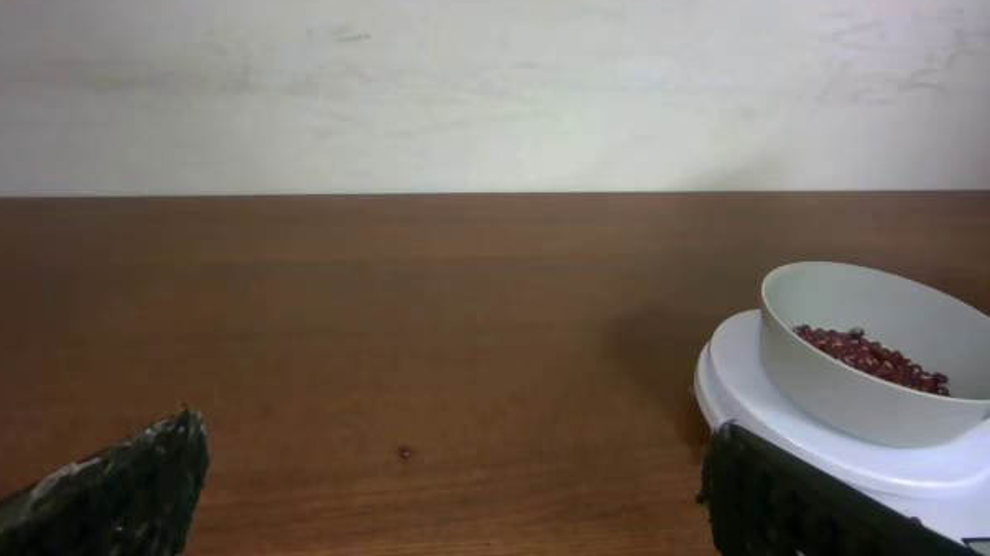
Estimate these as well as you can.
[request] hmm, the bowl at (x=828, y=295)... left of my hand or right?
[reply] right
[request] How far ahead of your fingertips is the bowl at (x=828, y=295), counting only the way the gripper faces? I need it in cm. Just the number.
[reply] 22.3
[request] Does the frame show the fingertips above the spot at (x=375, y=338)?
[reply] no
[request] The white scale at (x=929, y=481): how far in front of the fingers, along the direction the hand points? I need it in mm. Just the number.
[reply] 112
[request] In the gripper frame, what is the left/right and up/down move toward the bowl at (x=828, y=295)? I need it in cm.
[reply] right by 23.2, then down by 9.6
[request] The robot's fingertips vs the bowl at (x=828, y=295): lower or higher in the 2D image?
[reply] lower
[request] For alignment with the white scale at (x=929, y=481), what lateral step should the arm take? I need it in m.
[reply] right by 0.224
